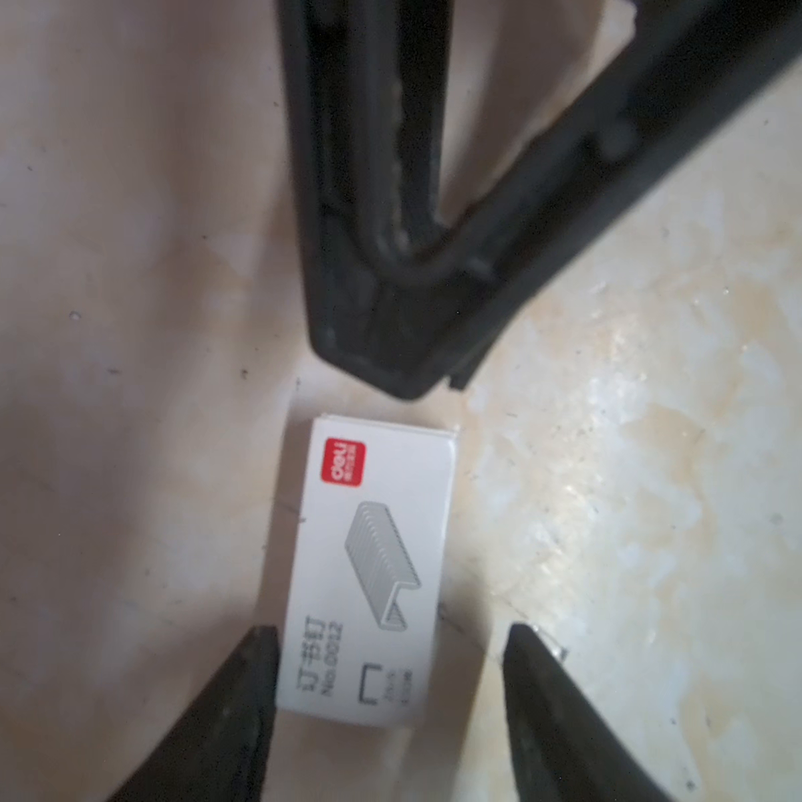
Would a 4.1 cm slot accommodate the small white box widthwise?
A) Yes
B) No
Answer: A
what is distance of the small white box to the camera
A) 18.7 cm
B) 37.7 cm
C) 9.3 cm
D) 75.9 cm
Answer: C
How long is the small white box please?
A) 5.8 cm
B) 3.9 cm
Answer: A
